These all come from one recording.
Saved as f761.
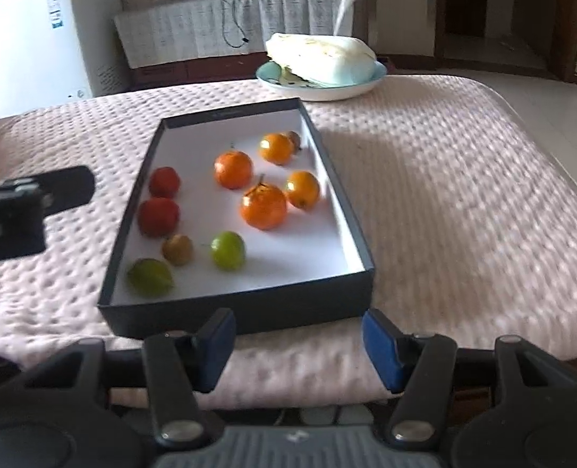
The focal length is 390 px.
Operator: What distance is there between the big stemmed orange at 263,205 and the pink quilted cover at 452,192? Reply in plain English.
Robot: The segment joining the big stemmed orange at 263,205 and the pink quilted cover at 452,192 has a length of 0.182 m.
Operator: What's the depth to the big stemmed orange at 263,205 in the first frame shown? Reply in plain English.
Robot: As far as I can tell, the big stemmed orange at 263,205 in the first frame shown is 0.312 m from the camera.
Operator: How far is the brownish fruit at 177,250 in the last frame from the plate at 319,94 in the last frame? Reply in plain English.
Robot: The straight-line distance between the brownish fruit at 177,250 in the last frame and the plate at 319,94 in the last frame is 0.335 m.
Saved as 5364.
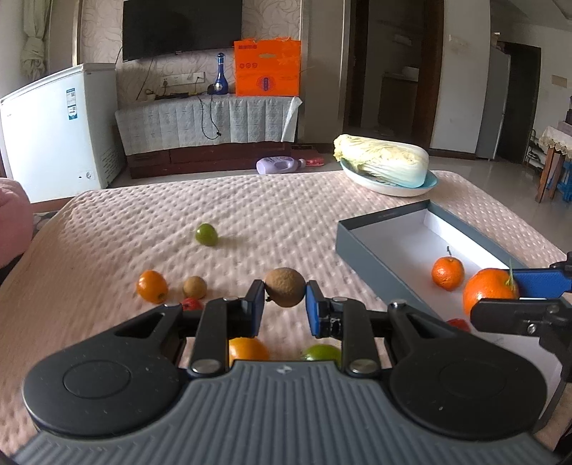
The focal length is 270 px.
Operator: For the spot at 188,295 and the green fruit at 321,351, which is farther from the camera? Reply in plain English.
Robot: Comparing the green fruit at 321,351 and the spot at 188,295, the more distant object is the spot at 188,295.
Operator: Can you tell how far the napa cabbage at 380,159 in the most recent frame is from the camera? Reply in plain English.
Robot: The depth of the napa cabbage at 380,159 in the most recent frame is 0.472 m.
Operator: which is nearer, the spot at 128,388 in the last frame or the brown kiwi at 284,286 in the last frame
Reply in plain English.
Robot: Of the spot at 128,388 in the last frame and the brown kiwi at 284,286 in the last frame, nearest the camera position is the spot at 128,388 in the last frame.
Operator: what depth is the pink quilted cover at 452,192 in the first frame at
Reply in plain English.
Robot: The pink quilted cover at 452,192 in the first frame sits 0.353 m from the camera.
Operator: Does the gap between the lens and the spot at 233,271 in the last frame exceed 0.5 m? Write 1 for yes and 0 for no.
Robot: 0
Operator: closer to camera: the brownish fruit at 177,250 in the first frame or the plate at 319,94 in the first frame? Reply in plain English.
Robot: In the comparison between the brownish fruit at 177,250 in the first frame and the plate at 319,94 in the first frame, the closer to the camera is the brownish fruit.
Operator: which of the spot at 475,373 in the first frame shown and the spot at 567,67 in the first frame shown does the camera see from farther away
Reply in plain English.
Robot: In terms of distance to the camera, between the spot at 475,373 in the first frame shown and the spot at 567,67 in the first frame shown the larger belongs to the spot at 567,67 in the first frame shown.
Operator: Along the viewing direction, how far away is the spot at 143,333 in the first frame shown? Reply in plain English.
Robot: The depth of the spot at 143,333 in the first frame shown is 0.235 m.
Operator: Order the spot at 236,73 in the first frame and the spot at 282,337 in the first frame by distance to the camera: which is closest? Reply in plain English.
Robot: Between the spot at 236,73 in the first frame and the spot at 282,337 in the first frame, the one more in the foreground is the spot at 282,337 in the first frame.
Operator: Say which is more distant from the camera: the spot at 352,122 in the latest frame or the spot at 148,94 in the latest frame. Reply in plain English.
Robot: Of the spot at 352,122 in the latest frame and the spot at 148,94 in the latest frame, the more distant from the viewpoint is the spot at 352,122 in the latest frame.
